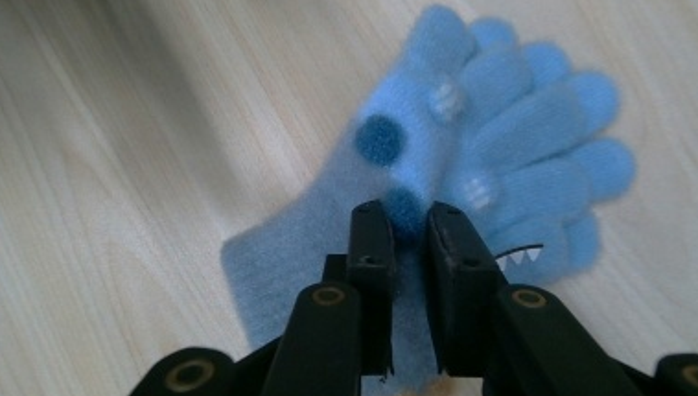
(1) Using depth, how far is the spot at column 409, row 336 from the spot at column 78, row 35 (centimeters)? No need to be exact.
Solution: About 17 cm
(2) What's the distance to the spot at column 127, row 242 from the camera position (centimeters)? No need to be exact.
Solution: About 15 cm
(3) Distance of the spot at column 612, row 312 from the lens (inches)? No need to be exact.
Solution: About 5 in
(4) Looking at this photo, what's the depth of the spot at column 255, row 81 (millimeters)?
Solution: About 150 mm
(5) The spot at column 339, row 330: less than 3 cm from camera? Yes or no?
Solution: No
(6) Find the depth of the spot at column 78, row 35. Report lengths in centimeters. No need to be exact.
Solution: About 16 cm
